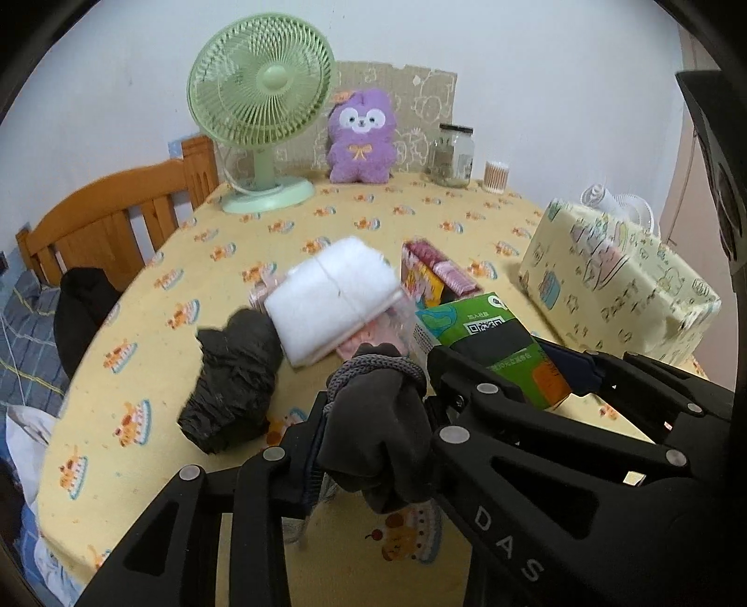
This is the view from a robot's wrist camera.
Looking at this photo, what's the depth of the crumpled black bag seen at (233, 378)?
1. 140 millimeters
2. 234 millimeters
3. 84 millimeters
1. 140 millimeters
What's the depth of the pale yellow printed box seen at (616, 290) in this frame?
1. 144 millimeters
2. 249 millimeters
1. 144 millimeters
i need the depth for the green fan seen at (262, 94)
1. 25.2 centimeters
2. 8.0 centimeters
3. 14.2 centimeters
1. 25.2 centimeters
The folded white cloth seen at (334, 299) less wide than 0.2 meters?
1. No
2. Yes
2. Yes
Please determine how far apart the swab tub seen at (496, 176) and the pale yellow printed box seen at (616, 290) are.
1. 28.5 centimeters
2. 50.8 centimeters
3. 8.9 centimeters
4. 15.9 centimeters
2. 50.8 centimeters
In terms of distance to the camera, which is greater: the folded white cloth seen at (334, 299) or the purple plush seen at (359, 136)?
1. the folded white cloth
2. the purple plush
2. the purple plush
